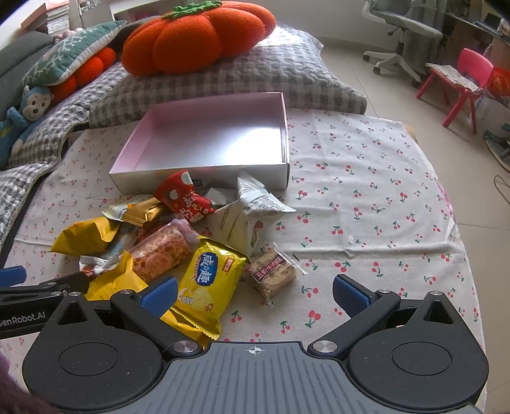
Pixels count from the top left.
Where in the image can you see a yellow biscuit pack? (209, 277)
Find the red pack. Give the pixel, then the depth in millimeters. (183, 198), 249 mm
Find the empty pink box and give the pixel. (216, 143)
